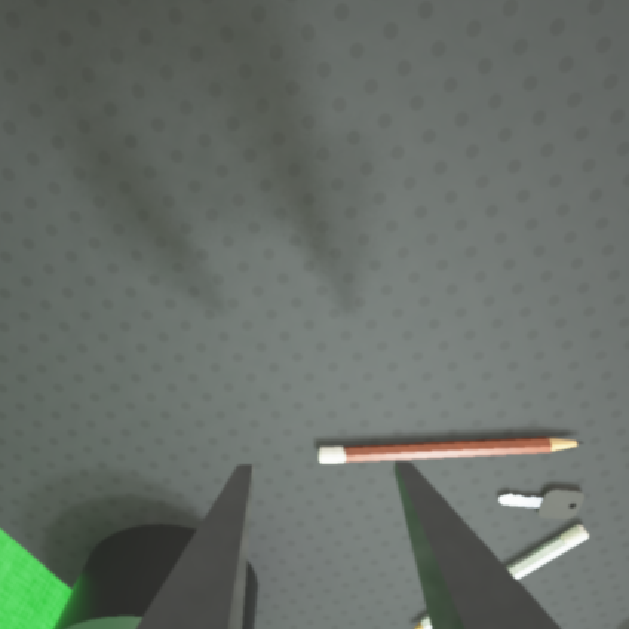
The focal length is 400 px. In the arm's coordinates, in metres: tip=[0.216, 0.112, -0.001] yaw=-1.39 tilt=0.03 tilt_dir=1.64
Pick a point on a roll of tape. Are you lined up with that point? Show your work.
Roll of tape: at (129, 591)
Spot straight below the gripper: (318, 374)
Error right in the picture: about -0.095 m
Error up in the picture: about -0.105 m
Picture right, in the arm's axes = (cos(yaw), sin(yaw)) = (cos(-1.39), sin(-1.39)) = (0.180, -0.984)
Picture up, in the arm's axes = (-sin(yaw), cos(yaw)) = (0.984, 0.180)
Move = error right * picture right + error up * picture up = -0.095 * (0.180, -0.984) + (-0.105) * (0.984, 0.180) = (-0.120, 0.075) m
New position = tip + move = (0.216, 0.112) + (-0.120, 0.075) = (0.096, 0.187) m
Distance to move = sqrt((-0.120)^2 + 0.075^2) = 0.142 m
Lined up (within 0.02 m)? 0.142 >= 0.02, so no
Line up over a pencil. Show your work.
Pencil: at (442, 450)
Spot straight below the gripper: (318, 374)
Error right in the picture: about 0.063 m
Error up in the picture: about -0.041 m
Picture right, in the arm's axes = (cos(yaw), sin(yaw)) = (cos(-1.39), sin(-1.39)) = (0.180, -0.984)
Picture up, in the arm's axes = (-sin(yaw), cos(yaw)) = (0.984, 0.180)
Move = error right * picture right + error up * picture up = 0.063 * (0.180, -0.984) + (-0.041) * (0.984, 0.180) = (-0.029, -0.069) m
New position = tip + move = (0.216, 0.112) + (-0.029, -0.069) = (0.187, 0.043) m
Distance to move = sqrt((-0.029)^2 + (-0.069)^2) = 0.075 m
Already lined up (within 0.02 m)? 0.075 >= 0.02, so no
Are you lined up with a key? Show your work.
Key: at (549, 502)
Spot straight below the gripper: (318, 374)
Error right in the picture: about 0.127 m
Error up in the picture: about -0.080 m
Picture right, in the arm's axes = (cos(yaw), sin(yaw)) = (cos(-1.39), sin(-1.39)) = (0.180, -0.984)
Picture up, in the arm's axes = (-sin(yaw), cos(yaw)) = (0.984, 0.180)
Move = error right * picture right + error up * picture up = 0.127 * (0.180, -0.984) + (-0.080) * (0.984, 0.180) = (-0.056, -0.139) m
New position = tip + move = (0.216, 0.112) + (-0.056, -0.139) = (0.160, -0.027) m
Distance to move = sqrt((-0.056)^2 + (-0.139)^2) = 0.150 m
Lined up (within 0.02 m)? 0.150 >= 0.02, so no
